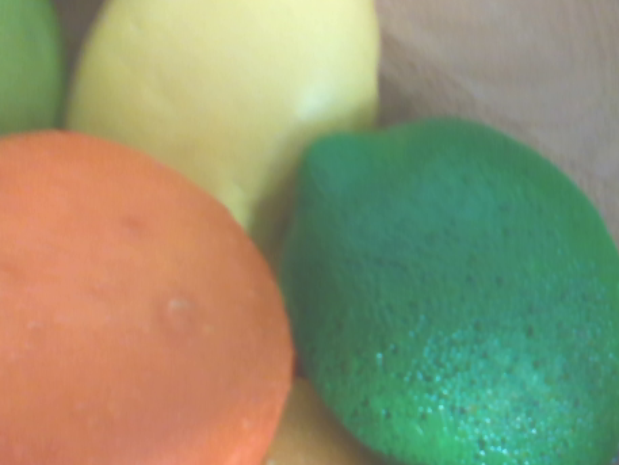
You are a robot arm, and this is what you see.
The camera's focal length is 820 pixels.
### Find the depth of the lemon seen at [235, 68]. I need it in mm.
139 mm

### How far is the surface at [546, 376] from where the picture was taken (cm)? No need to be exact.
13 cm

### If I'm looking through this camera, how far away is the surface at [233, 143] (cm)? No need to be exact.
14 cm

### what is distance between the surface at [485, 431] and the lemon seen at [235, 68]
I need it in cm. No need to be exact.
7 cm

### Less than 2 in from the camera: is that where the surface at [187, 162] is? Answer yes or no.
no

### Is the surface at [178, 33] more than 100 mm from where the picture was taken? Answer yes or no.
yes

